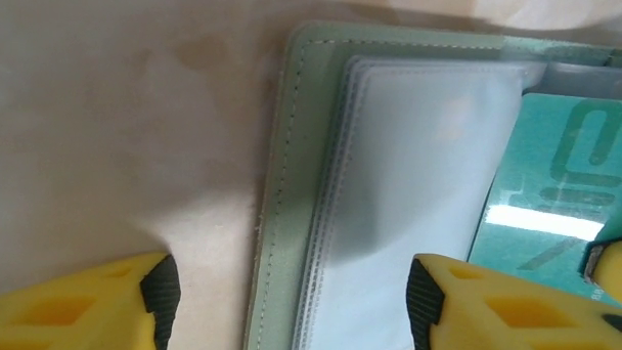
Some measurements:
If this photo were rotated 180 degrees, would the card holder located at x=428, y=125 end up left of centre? yes
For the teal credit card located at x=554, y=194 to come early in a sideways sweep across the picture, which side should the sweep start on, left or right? right
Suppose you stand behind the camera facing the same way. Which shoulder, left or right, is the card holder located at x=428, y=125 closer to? right
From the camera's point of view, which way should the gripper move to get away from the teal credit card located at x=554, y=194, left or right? left
